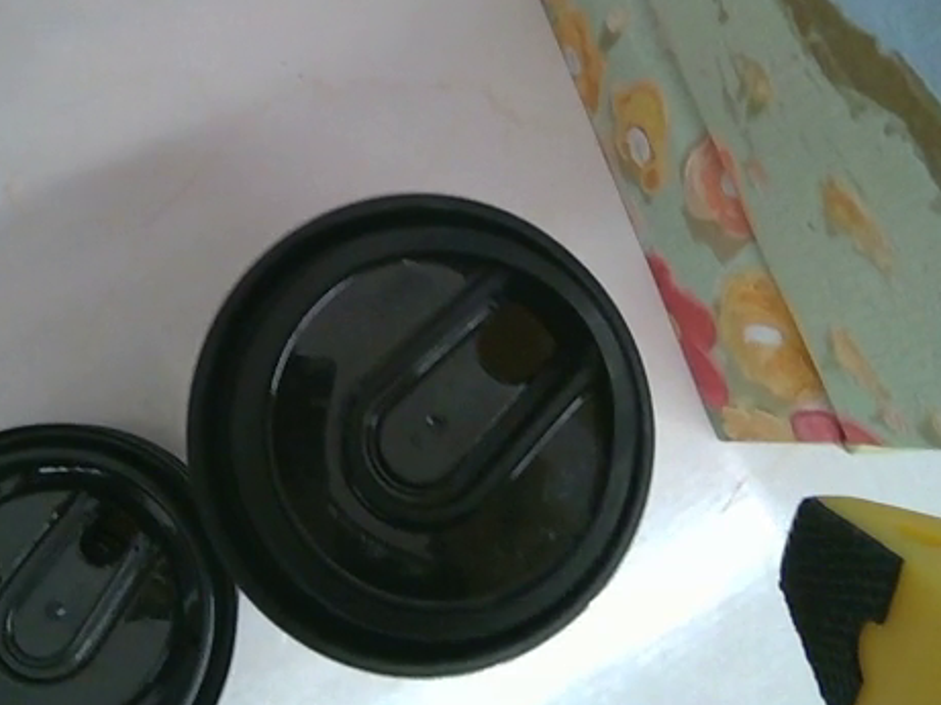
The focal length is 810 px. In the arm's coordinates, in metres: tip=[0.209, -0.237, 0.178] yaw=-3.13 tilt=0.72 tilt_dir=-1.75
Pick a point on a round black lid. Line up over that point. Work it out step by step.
Round black lid: pixel (421, 436)
Going straight down, the gripper lands at: (342, 510)
Offset right in the picture ≈ 0.014 m
Offset up in the picture ≈ 0.013 m
Picture right, in the arm's axes = (cos(yaw), sin(yaw)) = (cos(-3.13), sin(-3.13)) = (-1.000, -0.012)
Picture up, in the arm's axes = (-sin(yaw), cos(yaw)) = (0.012, -1.000)
Move = offset right × picture right + offset up × picture up = 0.014 × (-1.000, -0.012) + 0.013 × (0.012, -1.000) = (-0.014, -0.013) m
New position = tip + move = (0.209, -0.237) + (-0.014, -0.013) = (0.195, -0.250) m
Distance to move = √((-0.014)² + (-0.013)²) = 0.019 m
Lined up to begin with (within 0.02 m)? 0.019 < 0.02, so yes
